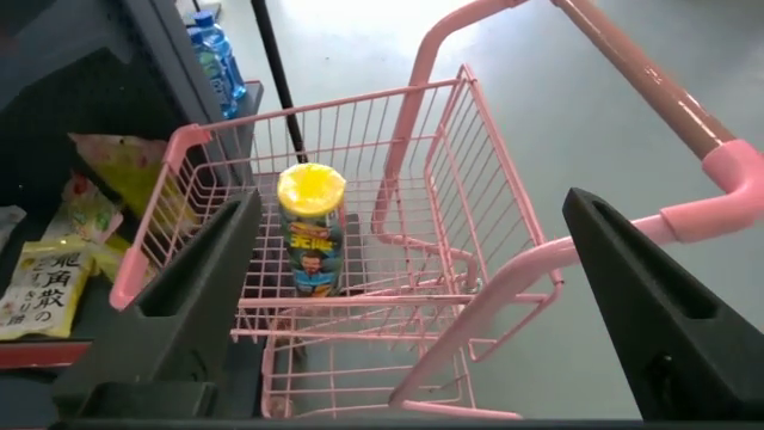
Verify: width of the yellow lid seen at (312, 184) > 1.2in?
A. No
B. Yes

B.

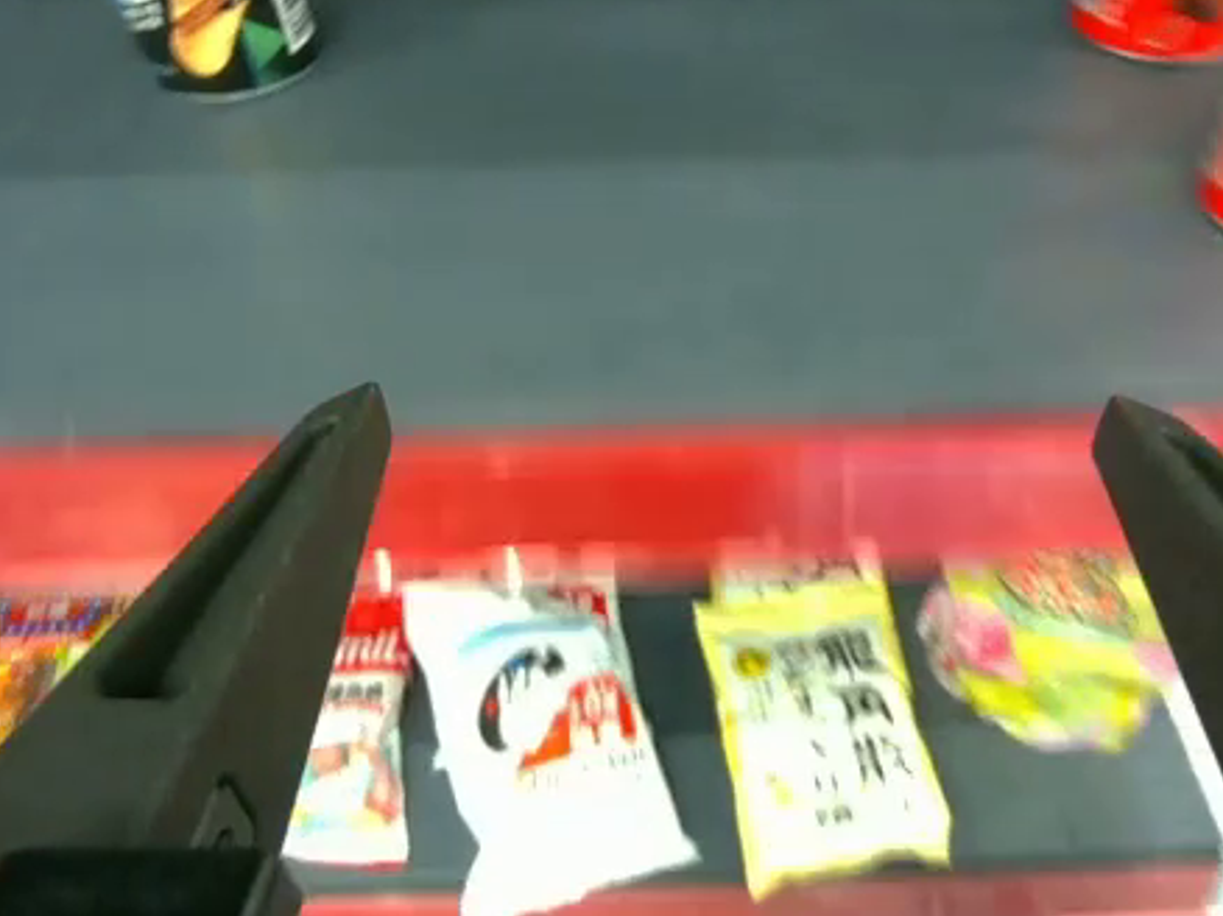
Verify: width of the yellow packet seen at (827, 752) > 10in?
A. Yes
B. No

B.

